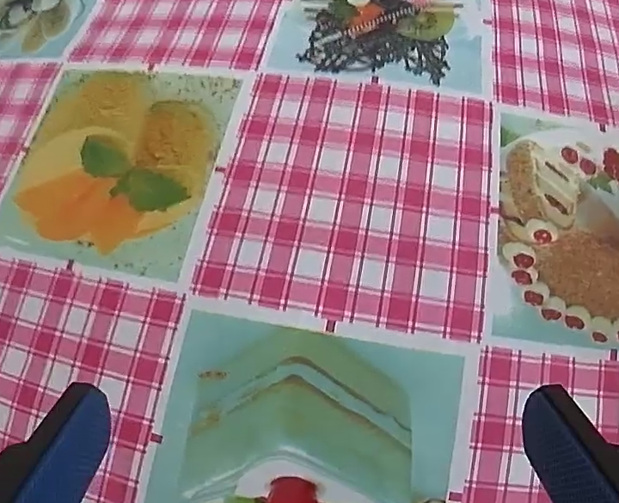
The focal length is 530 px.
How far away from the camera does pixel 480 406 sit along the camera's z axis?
0.20 metres

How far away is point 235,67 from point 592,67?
0.675ft

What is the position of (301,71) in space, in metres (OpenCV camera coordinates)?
(-0.004, -0.095, 0.269)

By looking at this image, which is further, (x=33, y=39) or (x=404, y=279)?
(x=33, y=39)

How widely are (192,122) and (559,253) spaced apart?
190mm

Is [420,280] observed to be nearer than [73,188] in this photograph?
Yes

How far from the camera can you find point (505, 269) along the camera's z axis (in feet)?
0.72

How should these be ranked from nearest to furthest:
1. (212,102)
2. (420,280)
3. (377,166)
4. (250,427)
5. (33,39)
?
(250,427), (420,280), (377,166), (212,102), (33,39)

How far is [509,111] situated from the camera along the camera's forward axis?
251 mm

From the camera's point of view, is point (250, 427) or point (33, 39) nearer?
point (250, 427)

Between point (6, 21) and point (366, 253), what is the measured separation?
31.1 centimetres

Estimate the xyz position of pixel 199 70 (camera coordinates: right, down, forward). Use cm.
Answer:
(-6.0, -9.9, 27.4)

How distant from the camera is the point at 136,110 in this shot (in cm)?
26.6

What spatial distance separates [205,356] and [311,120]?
125mm

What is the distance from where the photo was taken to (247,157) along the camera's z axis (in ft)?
0.82

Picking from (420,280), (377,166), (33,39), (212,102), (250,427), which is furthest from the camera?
(33,39)

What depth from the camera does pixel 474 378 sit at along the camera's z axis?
20.1 cm

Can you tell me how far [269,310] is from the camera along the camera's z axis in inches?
8.56

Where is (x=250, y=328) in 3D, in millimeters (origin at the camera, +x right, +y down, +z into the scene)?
(-24, 32, 214)

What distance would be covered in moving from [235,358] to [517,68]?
212 mm

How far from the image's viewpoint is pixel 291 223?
9.20 inches

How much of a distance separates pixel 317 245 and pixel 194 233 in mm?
56

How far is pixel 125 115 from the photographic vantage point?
26.5 cm
